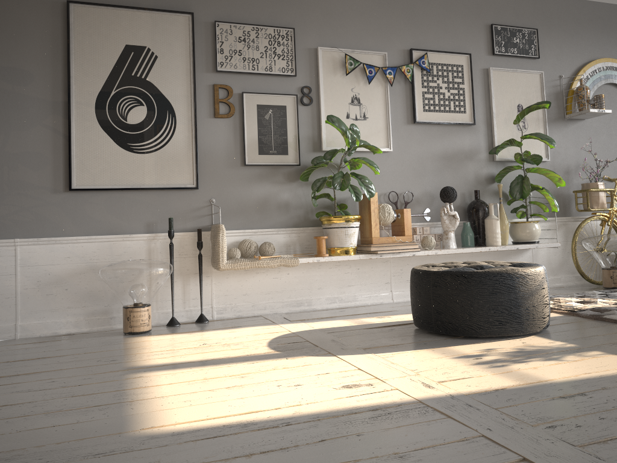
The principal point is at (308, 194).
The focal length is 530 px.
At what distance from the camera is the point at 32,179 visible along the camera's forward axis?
332cm

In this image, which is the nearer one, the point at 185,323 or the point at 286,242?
the point at 185,323

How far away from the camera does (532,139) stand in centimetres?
464

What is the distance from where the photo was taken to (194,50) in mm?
3729

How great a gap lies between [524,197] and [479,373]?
2.49 m

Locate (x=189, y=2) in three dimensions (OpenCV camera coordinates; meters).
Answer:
(-0.84, -1.35, 3.74)

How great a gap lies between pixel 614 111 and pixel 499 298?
3.37 m

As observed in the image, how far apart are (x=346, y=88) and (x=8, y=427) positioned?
312 centimetres

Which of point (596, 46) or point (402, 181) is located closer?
point (402, 181)

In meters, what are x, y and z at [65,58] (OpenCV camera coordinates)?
(-1.57, -0.88, 3.44)

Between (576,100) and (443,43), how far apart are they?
4.56 ft

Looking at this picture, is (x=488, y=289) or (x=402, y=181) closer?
(x=488, y=289)

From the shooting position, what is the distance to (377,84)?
4170 millimetres

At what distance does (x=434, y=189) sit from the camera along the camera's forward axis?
14.1ft

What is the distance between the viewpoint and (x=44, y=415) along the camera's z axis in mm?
1761

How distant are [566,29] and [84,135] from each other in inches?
167

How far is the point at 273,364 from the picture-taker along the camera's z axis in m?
2.31

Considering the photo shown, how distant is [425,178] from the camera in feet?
14.0

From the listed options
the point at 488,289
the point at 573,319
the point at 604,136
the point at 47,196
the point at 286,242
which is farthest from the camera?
the point at 604,136

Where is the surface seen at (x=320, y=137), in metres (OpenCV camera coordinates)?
(0.09, -0.43, 4.00)

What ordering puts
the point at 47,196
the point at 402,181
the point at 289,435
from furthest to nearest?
the point at 402,181 > the point at 47,196 > the point at 289,435

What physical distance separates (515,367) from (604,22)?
4.27 m

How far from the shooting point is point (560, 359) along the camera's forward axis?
7.21 ft
